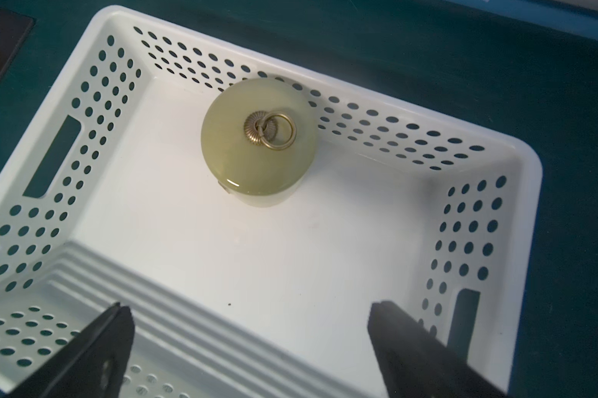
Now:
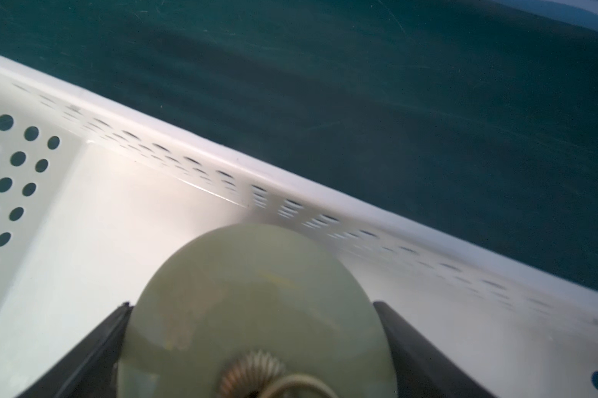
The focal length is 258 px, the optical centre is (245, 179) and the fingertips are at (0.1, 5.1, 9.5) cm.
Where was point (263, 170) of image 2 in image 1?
[268, 59]
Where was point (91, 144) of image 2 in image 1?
[156, 80]
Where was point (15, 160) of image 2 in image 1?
[121, 77]
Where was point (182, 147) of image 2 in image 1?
[226, 51]
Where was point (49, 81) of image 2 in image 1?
[158, 21]
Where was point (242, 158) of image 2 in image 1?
[257, 54]
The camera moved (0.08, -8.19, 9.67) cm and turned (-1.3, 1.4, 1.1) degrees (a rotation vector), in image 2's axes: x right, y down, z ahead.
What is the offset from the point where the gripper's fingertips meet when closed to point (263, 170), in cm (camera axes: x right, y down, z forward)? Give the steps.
In image 1: (268, 59)
Lens distortion: small, but non-square pixels can throw off triangulation
Depth ≈ 8.6 cm
Right of the camera = (x - centre x) · depth / focal length = (263 - 245) · 8.6 / 258 = 0.6 cm
Down from the camera = (y - centre y) · depth / focal length = (170 - 179) · 8.6 / 258 = -0.3 cm
From the fingertips = (right, down, depth) - fingertips = (0.6, -0.3, 8.6) - (0.1, 5.1, 9.5) = (0.5, -5.4, -0.9) cm
Between the fingers? no
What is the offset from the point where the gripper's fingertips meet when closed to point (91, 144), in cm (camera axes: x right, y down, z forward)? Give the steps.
In image 1: (156, 80)
Lens distortion: small, but non-square pixels can throw off triangulation
Depth ≈ 17.6 cm
Right of the camera ≈ -10.5 cm
Down from the camera ≈ -2.2 cm
From the fingertips = (right, down, depth) - fingertips = (-10.5, -2.2, 17.6) - (0.1, 5.1, 9.5) = (-10.6, -7.3, 8.1) cm
Between the fingers? no
